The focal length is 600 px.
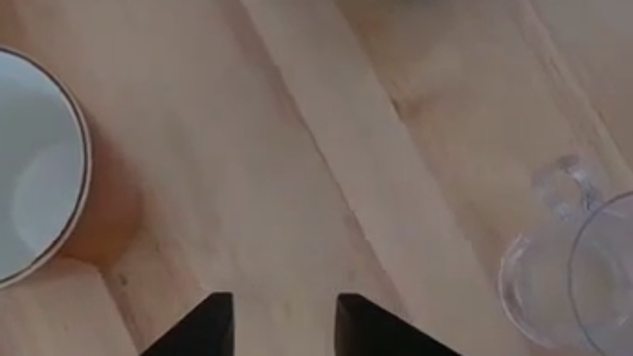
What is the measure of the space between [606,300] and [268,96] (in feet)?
0.677

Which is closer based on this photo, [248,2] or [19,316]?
[19,316]

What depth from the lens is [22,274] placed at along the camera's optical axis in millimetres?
197

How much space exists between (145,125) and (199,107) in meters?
0.032

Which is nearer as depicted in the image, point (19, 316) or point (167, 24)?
point (19, 316)

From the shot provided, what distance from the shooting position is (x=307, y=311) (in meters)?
0.312

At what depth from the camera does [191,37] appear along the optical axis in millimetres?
338

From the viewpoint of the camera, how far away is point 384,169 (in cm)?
32.9

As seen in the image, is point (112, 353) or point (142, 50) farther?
point (142, 50)

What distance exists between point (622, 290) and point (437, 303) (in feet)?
0.310

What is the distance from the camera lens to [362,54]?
13.40 inches

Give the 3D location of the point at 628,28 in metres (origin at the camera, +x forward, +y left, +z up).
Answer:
(0.350, -0.166, 0.080)

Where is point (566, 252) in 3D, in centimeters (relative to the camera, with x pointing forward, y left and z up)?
(32.5, -12.8, -3.9)

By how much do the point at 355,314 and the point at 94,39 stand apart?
29.3 centimetres

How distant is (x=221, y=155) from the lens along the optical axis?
0.326 metres

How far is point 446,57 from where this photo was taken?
34.2 centimetres

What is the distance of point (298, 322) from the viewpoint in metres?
0.311

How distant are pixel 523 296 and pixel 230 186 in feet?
0.539

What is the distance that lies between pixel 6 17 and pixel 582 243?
345 millimetres

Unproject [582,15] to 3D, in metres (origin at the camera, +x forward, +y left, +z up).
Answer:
(0.350, -0.143, 0.087)

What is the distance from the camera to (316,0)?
34.5cm
